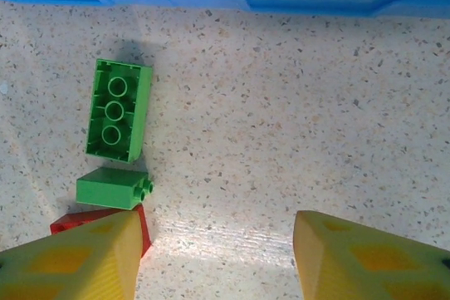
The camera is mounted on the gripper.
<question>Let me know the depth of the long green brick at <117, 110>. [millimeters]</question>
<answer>217 millimeters or so.</answer>
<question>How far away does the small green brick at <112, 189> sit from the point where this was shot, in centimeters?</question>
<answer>The depth is 20.4 centimeters.</answer>
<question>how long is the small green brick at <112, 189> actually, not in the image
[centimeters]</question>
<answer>Roughly 4.8 centimeters.</answer>
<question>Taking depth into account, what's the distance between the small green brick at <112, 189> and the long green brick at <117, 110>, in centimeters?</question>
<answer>It comes to 5.2 centimeters.</answer>
